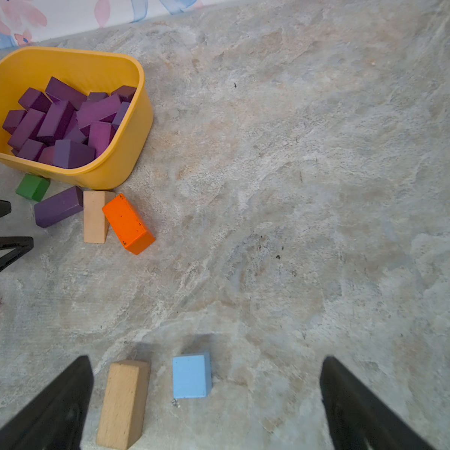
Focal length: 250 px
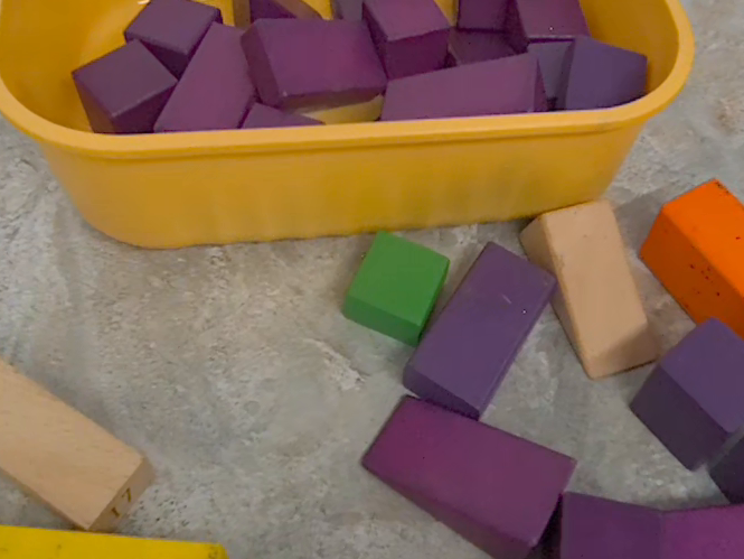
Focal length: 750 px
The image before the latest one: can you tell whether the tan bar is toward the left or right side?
Left

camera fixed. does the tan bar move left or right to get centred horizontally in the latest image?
Left

